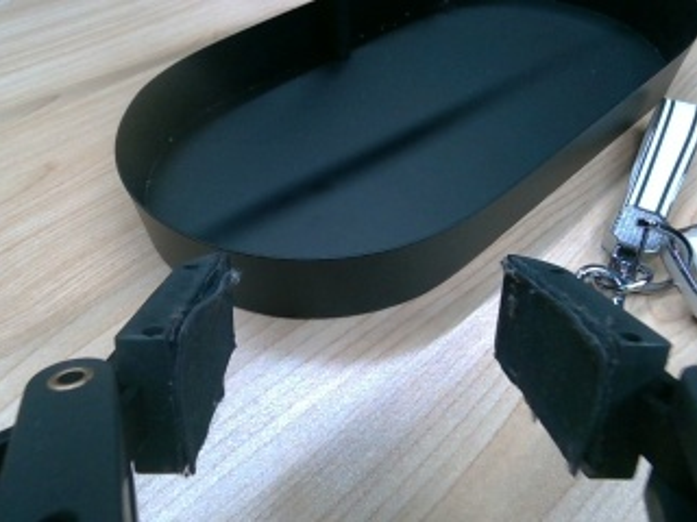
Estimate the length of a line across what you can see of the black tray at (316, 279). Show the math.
Physical size ≈ 18.5 cm
Opposite edges: (116, 159), (591, 159)
Apparent size = 591 - 116 = 475 px
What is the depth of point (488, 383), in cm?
13.9
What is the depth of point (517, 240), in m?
0.174
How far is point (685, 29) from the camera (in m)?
0.233
